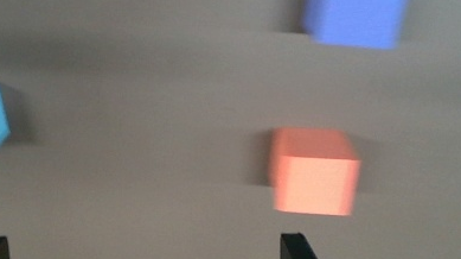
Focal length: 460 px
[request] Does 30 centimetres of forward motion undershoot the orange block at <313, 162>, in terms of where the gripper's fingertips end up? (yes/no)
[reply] No
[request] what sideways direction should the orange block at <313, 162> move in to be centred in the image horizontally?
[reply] Left
